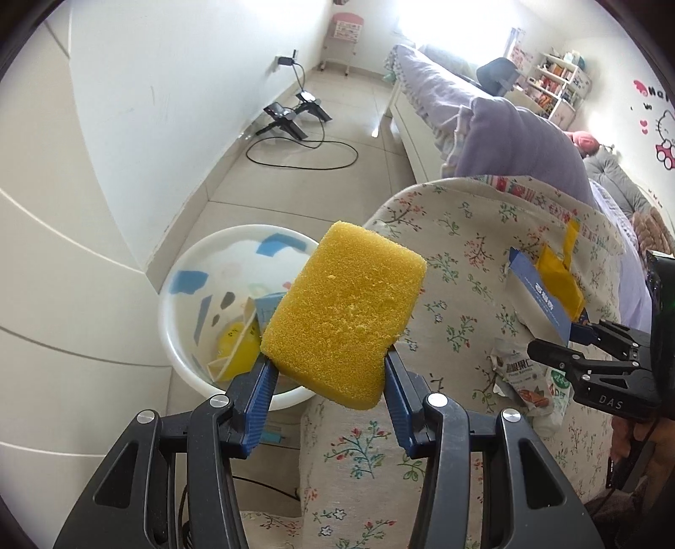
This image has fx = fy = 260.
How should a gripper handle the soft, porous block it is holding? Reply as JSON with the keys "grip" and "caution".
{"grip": "hold it gently from opposite sides", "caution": "avoid squeezing hard, since it can compress and deform"}
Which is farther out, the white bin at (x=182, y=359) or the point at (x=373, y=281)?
white bin at (x=182, y=359)
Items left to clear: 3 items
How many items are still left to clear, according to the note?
3 items
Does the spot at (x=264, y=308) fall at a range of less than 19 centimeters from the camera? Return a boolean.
False
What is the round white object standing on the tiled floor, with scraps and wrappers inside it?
A trash bin
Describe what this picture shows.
In a bright bedroom, a black gripper holds a yellow sponge near a white bin and a floral cloth with packets on it, while a second gripper is held at the right.
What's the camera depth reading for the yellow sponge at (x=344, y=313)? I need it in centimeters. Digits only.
10.8
